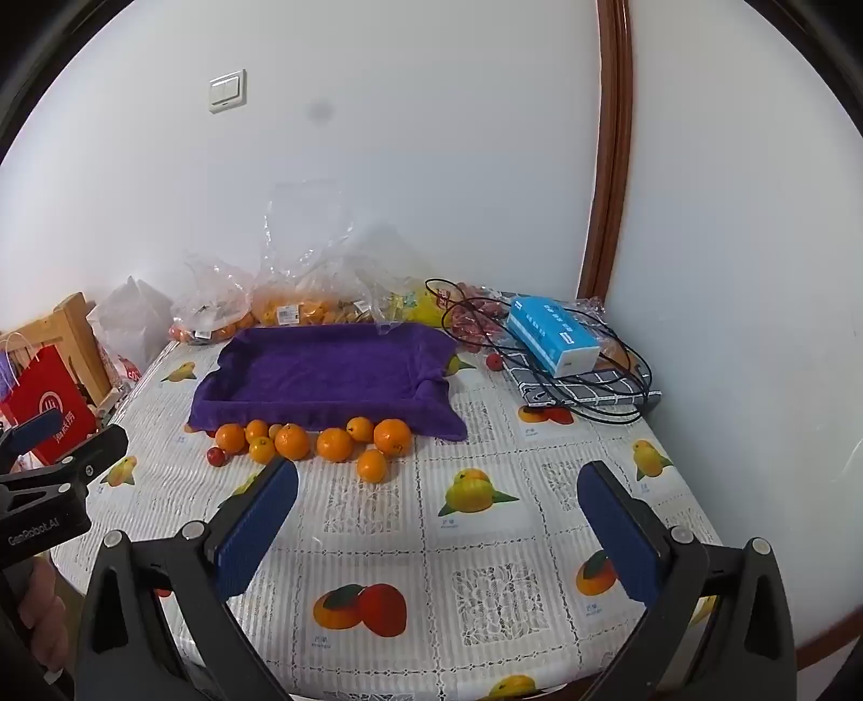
From the image, the width of the large orange at (394, 439) is estimated at 4.3 cm.
The picture puts the purple towel at (316, 378) at a depth of 48.7 cm.
Measured from the camera, the farther of the blue tissue pack at (561, 344) and the small red fruit at (217, 458) is the blue tissue pack.
The distance from the camera to the large orange at (394, 439) is 36.1 cm.
